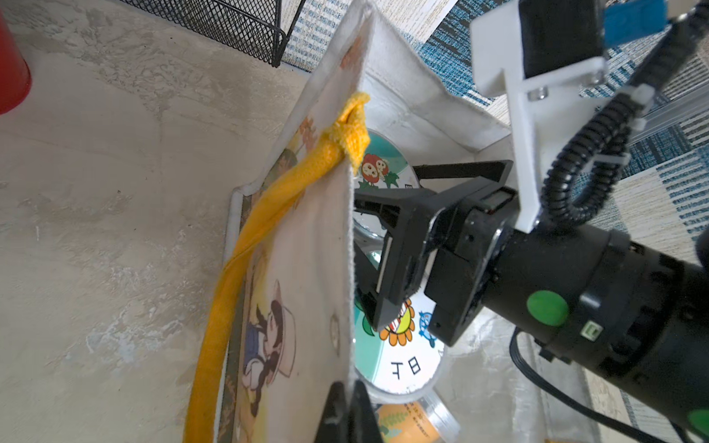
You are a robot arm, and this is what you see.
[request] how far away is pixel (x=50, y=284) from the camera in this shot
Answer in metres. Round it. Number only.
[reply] 0.23
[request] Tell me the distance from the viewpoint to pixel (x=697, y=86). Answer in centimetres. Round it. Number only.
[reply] 58
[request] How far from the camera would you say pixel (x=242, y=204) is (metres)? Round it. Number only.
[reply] 0.33
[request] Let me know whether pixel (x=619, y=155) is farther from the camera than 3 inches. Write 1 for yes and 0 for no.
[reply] 1
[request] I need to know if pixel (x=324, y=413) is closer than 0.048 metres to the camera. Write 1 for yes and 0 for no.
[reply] 0
